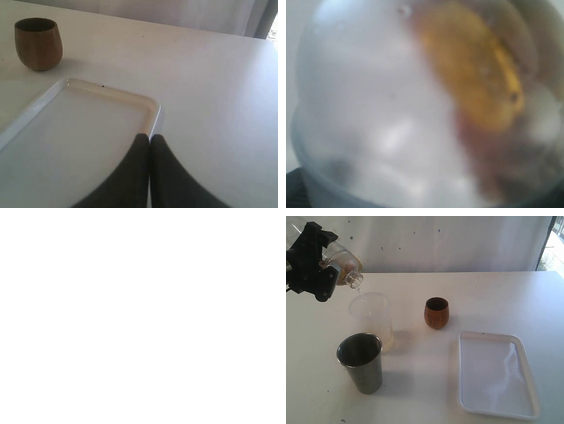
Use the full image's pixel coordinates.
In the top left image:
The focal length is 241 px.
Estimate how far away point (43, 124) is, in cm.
33.8
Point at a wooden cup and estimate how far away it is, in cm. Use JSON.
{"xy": [38, 42], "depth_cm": 40.2}
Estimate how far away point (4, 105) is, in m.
0.360
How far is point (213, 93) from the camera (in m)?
0.442
